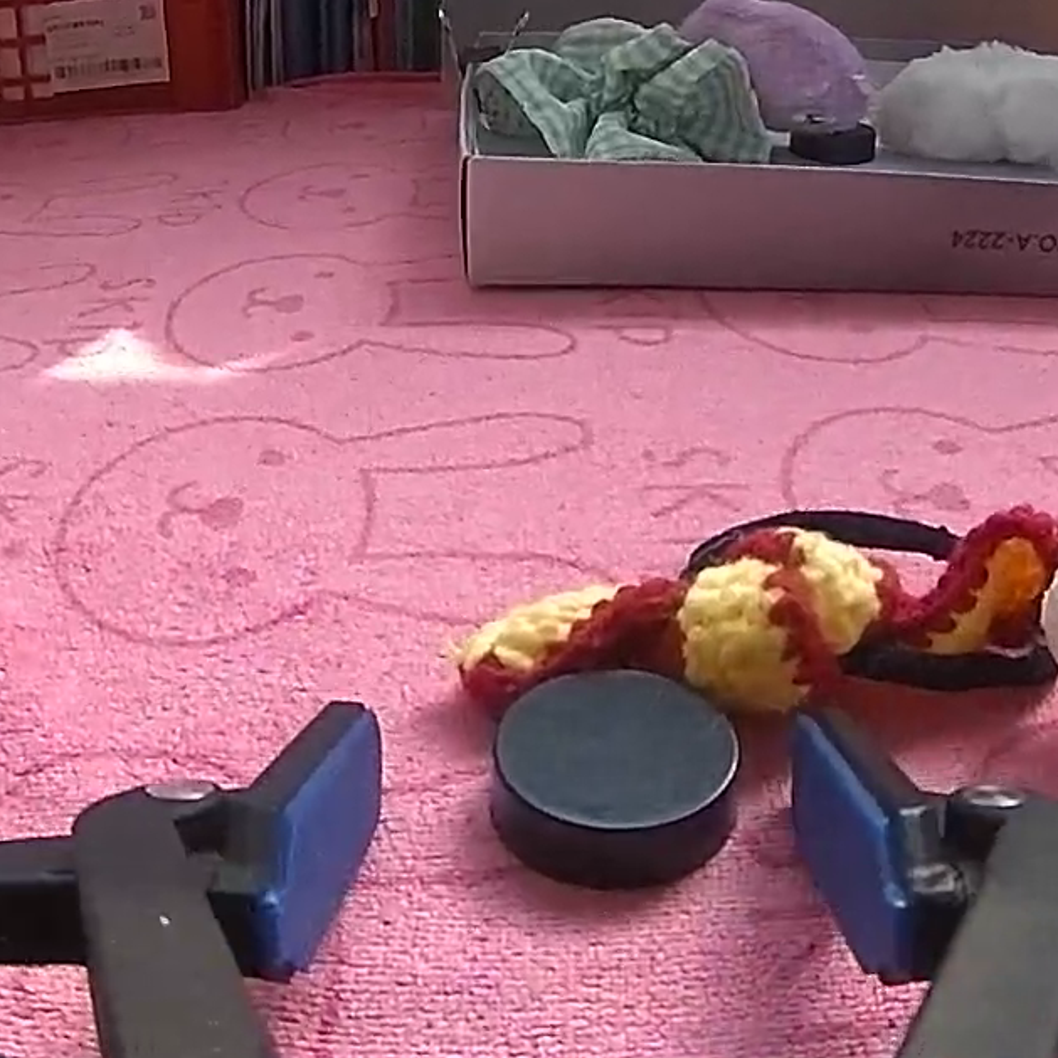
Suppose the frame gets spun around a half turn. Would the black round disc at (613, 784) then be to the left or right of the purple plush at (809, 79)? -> right
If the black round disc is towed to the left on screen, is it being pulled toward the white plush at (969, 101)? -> no
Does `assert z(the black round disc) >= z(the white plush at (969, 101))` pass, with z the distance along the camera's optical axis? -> no
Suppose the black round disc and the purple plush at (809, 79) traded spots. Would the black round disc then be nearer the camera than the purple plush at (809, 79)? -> no
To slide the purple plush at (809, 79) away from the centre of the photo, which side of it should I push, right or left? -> left
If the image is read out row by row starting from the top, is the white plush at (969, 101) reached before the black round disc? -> yes
